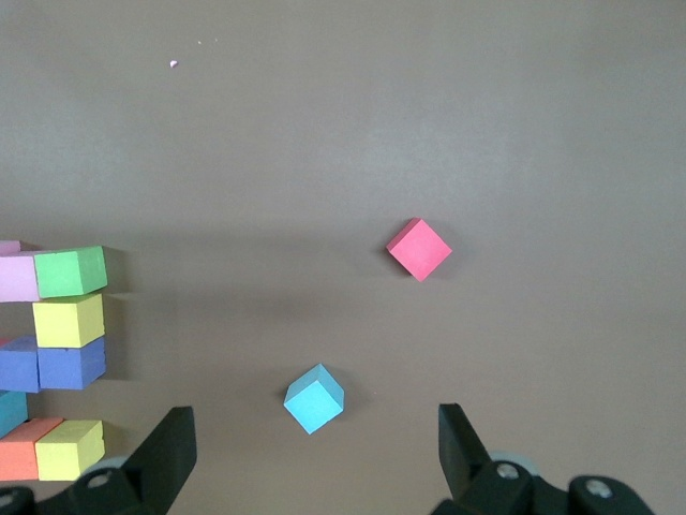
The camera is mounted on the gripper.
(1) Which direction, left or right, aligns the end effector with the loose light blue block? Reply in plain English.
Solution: Left, judging by the image.
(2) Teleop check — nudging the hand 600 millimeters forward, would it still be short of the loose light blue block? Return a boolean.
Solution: false
